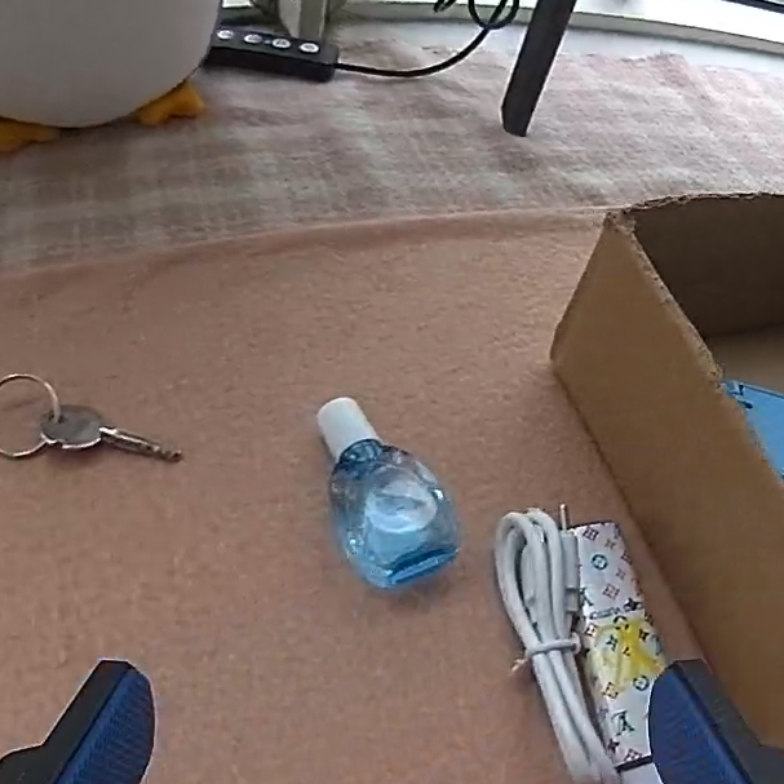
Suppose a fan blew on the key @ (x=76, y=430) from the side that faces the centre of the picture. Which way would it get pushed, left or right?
left
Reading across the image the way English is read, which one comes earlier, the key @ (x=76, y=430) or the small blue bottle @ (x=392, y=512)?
the key
